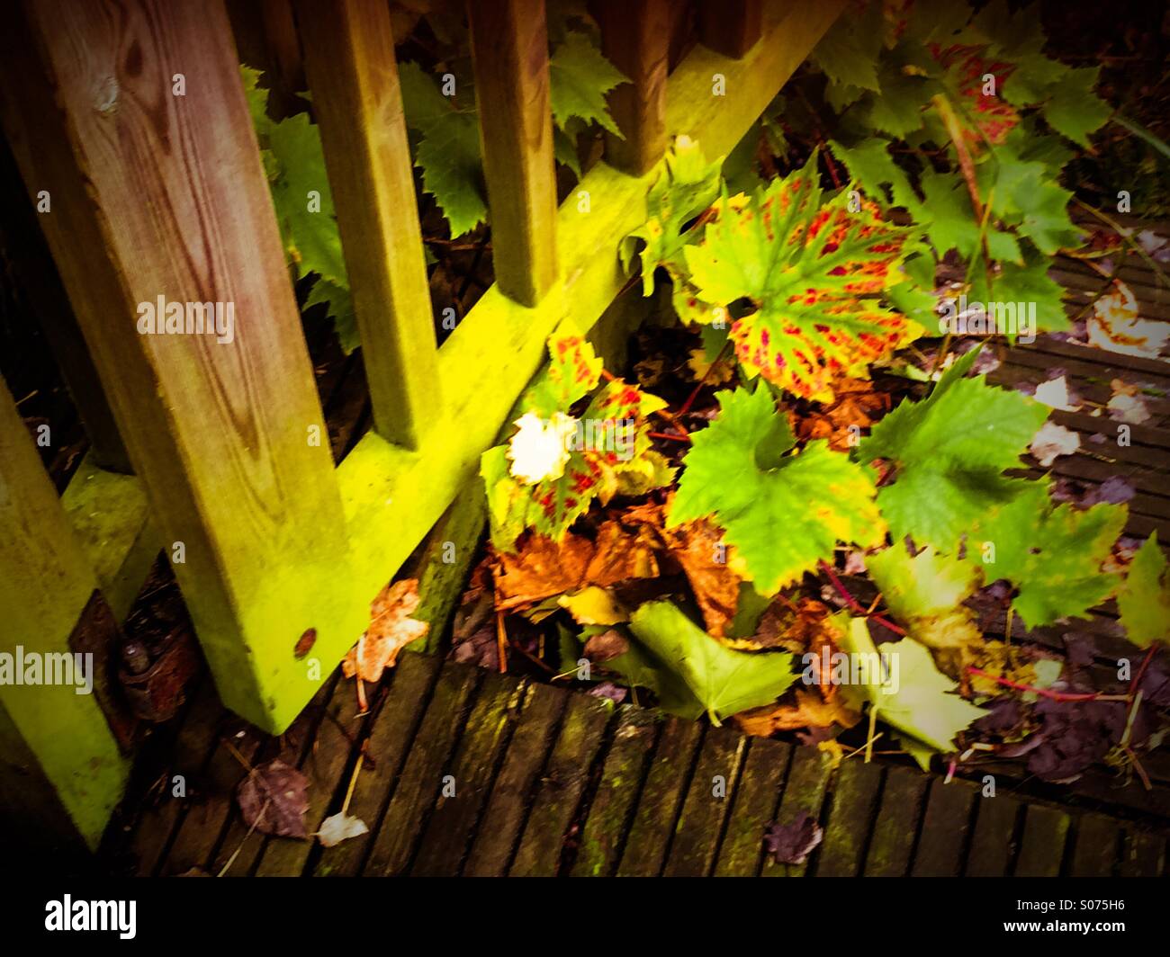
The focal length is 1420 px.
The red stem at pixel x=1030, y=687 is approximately 0.4 cm in width.
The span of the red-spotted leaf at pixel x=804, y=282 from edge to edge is 16.3 cm.
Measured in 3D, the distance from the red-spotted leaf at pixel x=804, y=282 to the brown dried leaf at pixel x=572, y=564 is 27.6 cm.
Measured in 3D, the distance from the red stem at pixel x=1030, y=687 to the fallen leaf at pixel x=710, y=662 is 25.0 cm.
